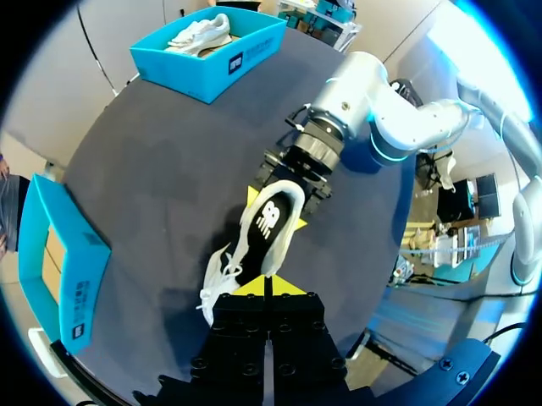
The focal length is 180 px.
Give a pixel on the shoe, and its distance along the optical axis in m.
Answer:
(264, 231), 0.252 m

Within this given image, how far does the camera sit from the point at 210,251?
32.0 centimetres

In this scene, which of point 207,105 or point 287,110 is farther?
point 287,110

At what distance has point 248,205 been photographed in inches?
11.81

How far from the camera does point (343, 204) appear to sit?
0.392 m

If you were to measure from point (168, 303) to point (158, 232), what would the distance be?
147 mm

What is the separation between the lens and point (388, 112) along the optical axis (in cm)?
22.7

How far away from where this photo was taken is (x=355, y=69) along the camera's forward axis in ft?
0.723

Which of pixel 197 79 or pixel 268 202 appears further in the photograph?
pixel 197 79

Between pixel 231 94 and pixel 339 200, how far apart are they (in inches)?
14.80

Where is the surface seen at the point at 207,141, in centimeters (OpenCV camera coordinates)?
(-13.3, -14.2, 35.3)

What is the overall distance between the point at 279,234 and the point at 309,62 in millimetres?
613

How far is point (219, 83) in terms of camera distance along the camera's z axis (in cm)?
33.9

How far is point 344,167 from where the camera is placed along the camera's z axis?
41.1cm

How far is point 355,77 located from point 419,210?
2.029 m

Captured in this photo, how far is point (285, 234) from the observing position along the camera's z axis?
0.823 ft

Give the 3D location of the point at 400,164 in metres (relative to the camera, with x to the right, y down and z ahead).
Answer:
(0.438, -0.143, 0.468)

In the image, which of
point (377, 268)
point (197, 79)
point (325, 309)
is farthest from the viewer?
point (377, 268)
